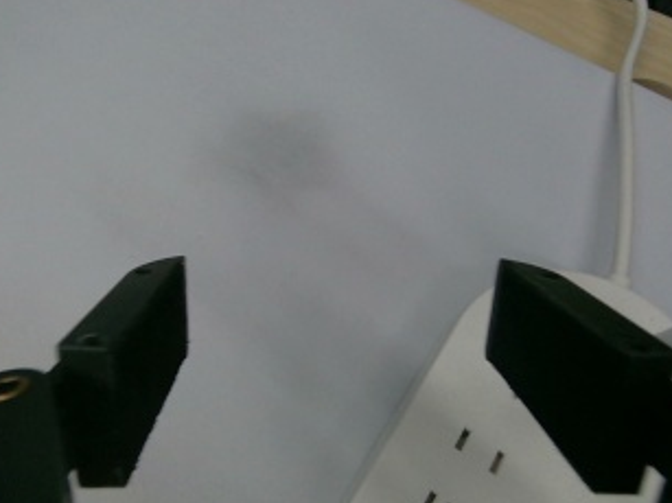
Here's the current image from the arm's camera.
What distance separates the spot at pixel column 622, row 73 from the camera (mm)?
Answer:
about 284 millimeters
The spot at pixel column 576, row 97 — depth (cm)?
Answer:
about 27.7 centimeters
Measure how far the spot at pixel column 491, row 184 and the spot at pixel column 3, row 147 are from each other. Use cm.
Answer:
about 26.0 centimeters
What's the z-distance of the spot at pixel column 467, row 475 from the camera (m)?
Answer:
about 0.162 meters
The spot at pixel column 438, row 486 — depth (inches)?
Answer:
about 6.3 inches
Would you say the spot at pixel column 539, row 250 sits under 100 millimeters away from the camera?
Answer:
no
